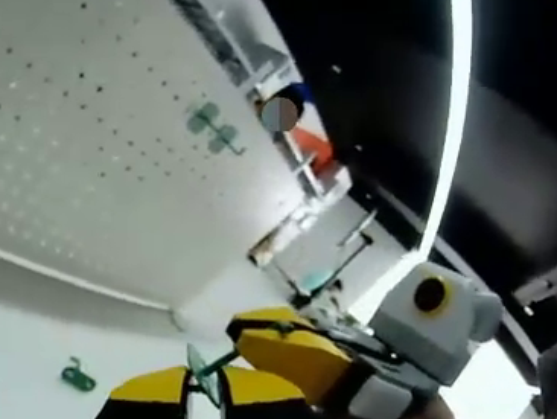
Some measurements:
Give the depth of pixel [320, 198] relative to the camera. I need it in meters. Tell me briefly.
In camera coordinates, pixel [320, 198] has a depth of 5.15 m.
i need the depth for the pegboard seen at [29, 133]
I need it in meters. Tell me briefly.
Measured from the camera, the pegboard seen at [29, 133] is 0.25 m away.
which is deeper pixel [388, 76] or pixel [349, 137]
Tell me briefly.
Of pixel [388, 76] and pixel [349, 137], the one with the larger depth is pixel [349, 137].
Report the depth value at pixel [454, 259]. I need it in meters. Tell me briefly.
The camera sees pixel [454, 259] at a depth of 4.70 m.
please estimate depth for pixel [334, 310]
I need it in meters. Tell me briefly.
The z-distance from the camera to pixel [334, 310] is 4.00 m.
